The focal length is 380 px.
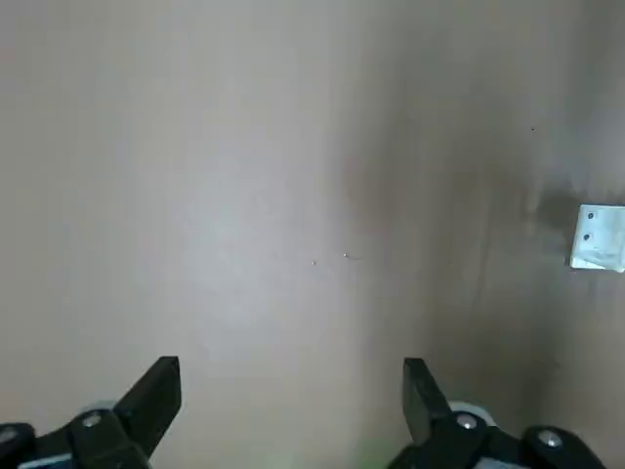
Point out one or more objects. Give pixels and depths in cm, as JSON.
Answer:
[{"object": "rack", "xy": [600, 237], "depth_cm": 57.3}]

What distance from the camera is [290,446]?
0.669m

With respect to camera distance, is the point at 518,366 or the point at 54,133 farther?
the point at 518,366

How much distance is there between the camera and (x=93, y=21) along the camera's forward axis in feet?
1.694

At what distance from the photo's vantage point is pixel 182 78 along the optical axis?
21.03 inches

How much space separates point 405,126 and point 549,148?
0.219 m

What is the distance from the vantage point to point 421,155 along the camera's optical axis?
0.561 m

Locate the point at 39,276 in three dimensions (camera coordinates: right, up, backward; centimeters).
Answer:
(-43.6, -5.7, -59.6)

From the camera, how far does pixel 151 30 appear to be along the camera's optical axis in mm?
520

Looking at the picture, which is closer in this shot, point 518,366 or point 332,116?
point 332,116

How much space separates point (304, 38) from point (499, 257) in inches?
17.34

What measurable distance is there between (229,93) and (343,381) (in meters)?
0.491

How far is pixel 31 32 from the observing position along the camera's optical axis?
519 millimetres

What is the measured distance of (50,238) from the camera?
0.583 metres

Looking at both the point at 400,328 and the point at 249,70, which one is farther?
the point at 400,328

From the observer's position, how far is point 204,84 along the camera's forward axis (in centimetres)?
53.6

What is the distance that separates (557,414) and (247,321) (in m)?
0.564

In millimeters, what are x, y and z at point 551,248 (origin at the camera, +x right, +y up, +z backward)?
(374, -14, -593)
